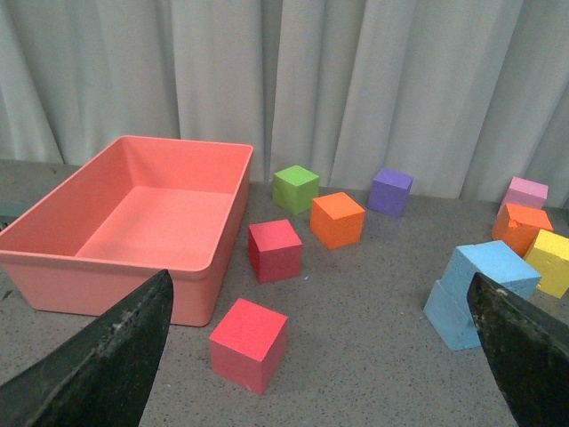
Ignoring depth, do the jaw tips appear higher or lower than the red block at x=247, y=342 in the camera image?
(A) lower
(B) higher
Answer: B
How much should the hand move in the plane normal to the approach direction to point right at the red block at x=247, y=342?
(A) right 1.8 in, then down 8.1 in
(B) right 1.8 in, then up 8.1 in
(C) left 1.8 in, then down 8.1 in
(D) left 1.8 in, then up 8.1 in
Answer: C
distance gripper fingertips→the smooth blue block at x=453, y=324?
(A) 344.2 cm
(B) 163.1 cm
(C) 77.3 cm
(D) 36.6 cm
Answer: D
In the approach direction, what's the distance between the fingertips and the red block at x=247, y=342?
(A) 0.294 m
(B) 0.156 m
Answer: B
